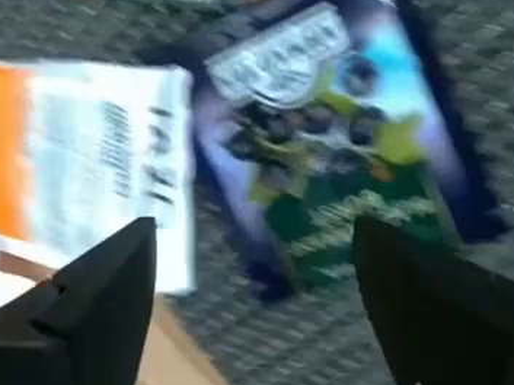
The dark blackcurrant sachet at <331, 137> lies ahead of the gripper tips, along the gripper axis, by 1.8 centimeters.
To line up with the dark blackcurrant sachet at <331, 137>, the gripper must shift right.
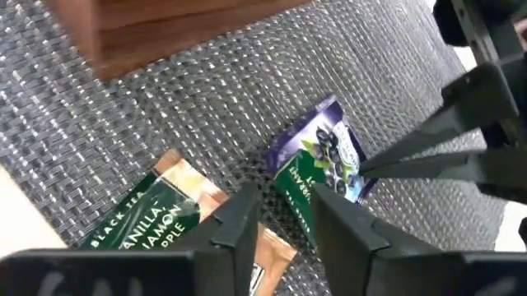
The dark blackcurrant sachet at <315, 154> lies ahead of the gripper tips, along the gripper axis, by 4.0 centimeters.
To line up with the dark blackcurrant sachet at <315, 154>, the gripper must shift right.
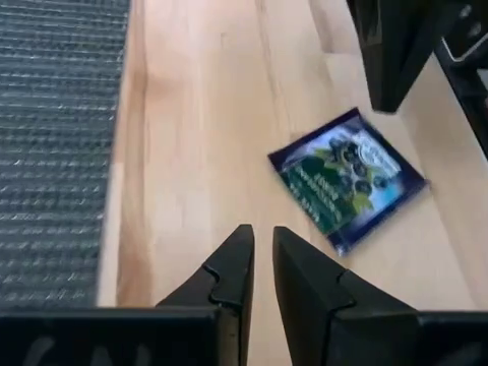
The dark blue-green tea sachet at <351, 179> lies ahead of the gripper tips, along the gripper axis, by 7.8 centimeters.
To line up with the dark blue-green tea sachet at <351, 179>, the gripper must shift right.
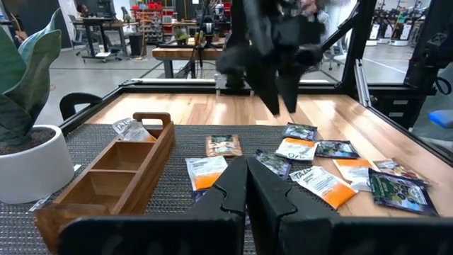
The white pot at <37, 169> lies ahead of the gripper tips, along the gripper axis, by 16.7 centimeters.
To line up with the white pot at <37, 169>, the gripper must shift left.
